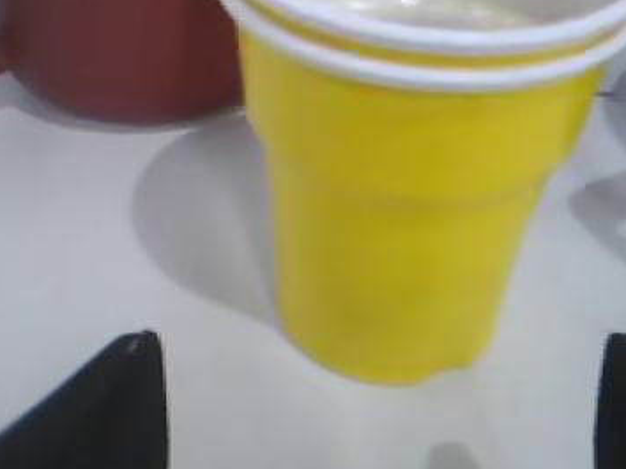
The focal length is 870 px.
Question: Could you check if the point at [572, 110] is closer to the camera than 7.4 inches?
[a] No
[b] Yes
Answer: b

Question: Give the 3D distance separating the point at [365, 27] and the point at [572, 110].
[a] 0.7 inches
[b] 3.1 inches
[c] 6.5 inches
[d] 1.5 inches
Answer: d

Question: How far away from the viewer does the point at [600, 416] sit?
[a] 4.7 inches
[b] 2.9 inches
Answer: a

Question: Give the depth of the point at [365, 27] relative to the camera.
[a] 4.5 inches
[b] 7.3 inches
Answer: a

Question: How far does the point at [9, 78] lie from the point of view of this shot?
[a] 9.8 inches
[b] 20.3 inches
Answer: a

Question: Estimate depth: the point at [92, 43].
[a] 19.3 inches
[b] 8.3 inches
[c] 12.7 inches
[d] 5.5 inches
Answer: b

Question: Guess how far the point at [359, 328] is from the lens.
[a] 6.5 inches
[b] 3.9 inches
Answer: a

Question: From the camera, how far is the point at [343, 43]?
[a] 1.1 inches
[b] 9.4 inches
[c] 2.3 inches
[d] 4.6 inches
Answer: d

